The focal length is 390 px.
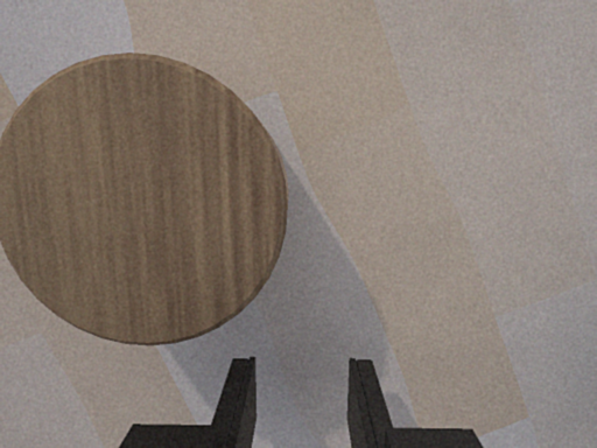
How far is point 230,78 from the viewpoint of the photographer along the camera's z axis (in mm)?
90

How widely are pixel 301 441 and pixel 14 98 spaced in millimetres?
111

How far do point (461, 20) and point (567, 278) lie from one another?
0.068 m

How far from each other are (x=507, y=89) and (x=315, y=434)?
99 mm

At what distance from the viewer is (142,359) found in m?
0.101

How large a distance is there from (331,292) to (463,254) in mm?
34

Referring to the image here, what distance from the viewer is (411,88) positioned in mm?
91

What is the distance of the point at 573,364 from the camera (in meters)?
0.104

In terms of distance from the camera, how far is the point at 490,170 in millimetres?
95

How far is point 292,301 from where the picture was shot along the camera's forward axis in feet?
0.326

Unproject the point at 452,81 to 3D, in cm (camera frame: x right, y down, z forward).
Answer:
(3.6, -3.3, 9.1)

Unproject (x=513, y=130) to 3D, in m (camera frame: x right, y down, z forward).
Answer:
(0.051, -0.022, 0.093)

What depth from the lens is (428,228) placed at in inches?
3.81

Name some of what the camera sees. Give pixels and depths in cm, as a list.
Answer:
- cylinder (140, 198): 6.6 cm

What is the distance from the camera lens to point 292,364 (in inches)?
4.02
